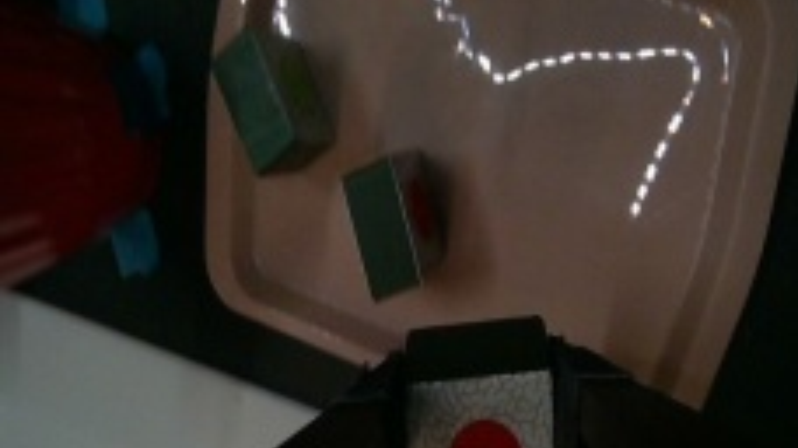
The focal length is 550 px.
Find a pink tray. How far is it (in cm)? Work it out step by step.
Location: (526, 5)
Edges: (210, 83), (780, 178)
Apparent size = sqrt((780 - 210)^2 + (178 - 83)^2) = 578 px
Real size: about 20.7 cm
Distance = focal length * real size / apparent size = 550 * 20.7 / 578 = 19.7 cm
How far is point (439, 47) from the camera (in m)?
0.216
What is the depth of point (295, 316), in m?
0.239
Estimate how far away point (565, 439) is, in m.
0.127
